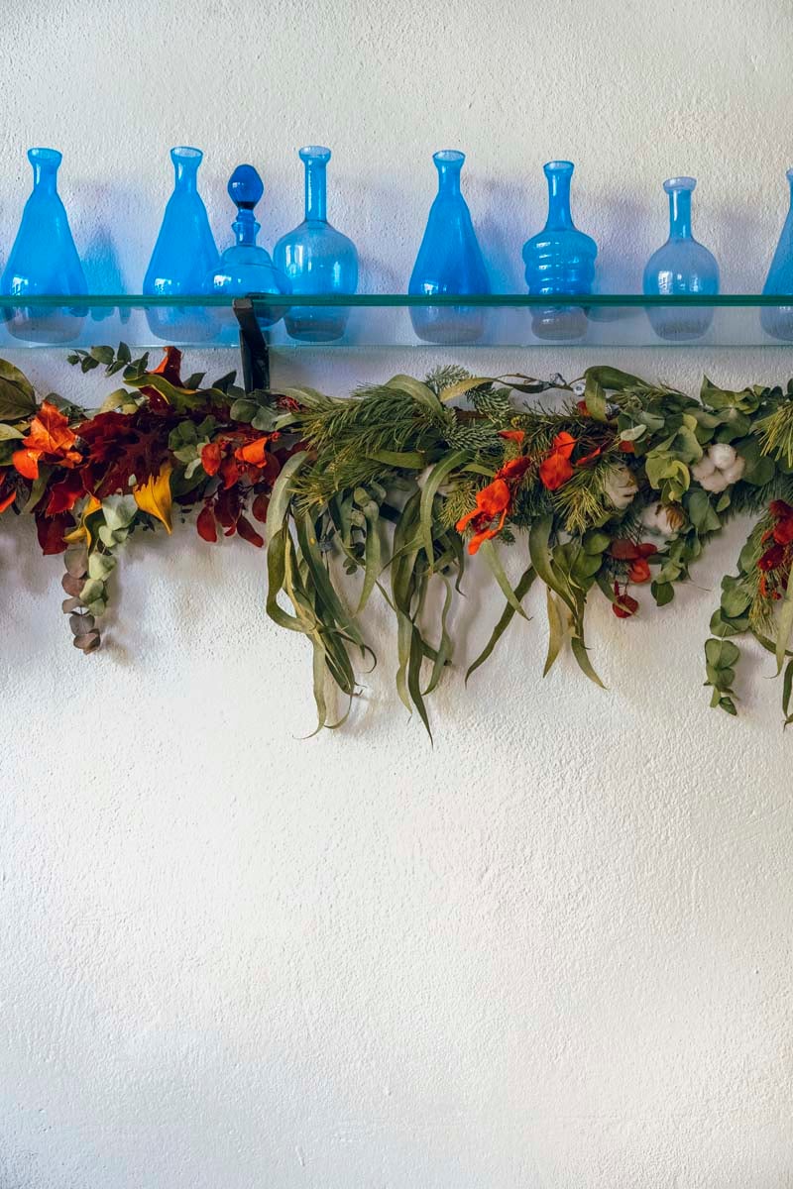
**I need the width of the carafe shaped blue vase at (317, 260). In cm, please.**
Around 9 cm.

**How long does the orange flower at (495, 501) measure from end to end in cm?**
Around 14 cm.

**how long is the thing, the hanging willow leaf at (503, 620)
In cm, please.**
Around 15 cm.

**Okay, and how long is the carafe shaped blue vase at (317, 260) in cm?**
Around 22 cm.

